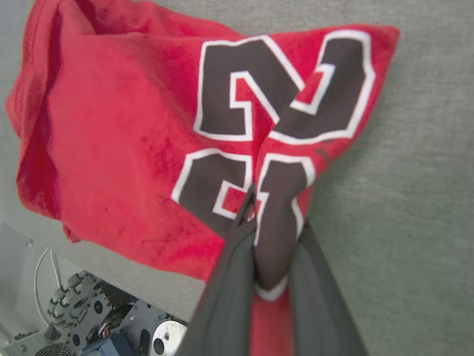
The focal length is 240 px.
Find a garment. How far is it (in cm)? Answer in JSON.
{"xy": [116, 148], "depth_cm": 13.3}
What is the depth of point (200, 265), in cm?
12.8
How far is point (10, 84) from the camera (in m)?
0.236
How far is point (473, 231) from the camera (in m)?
0.102
